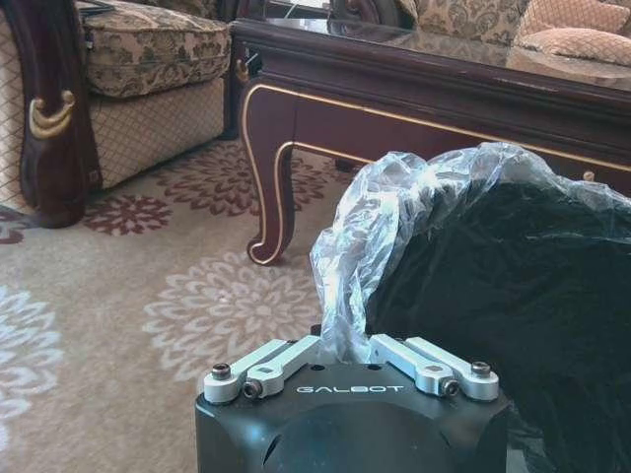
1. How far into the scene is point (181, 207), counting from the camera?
111.3 cm
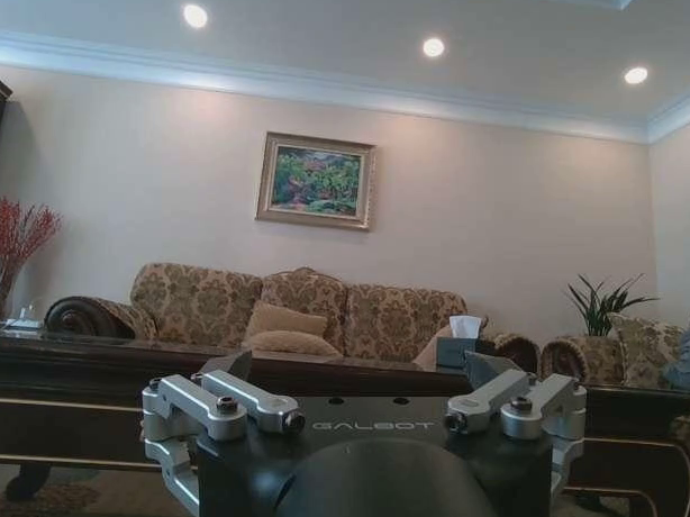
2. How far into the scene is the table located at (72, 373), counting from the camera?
75.3 cm
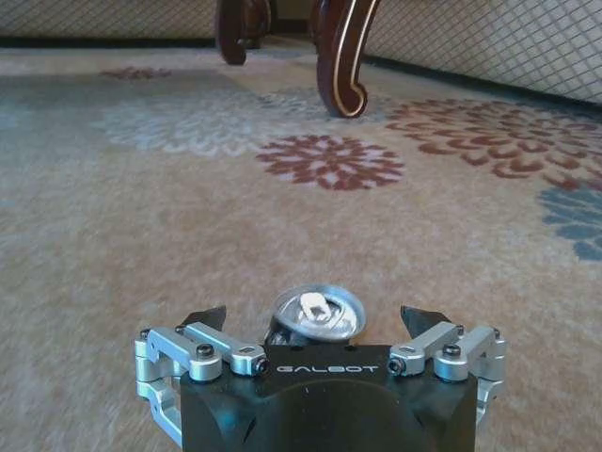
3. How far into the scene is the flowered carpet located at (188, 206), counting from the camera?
39.7 cm
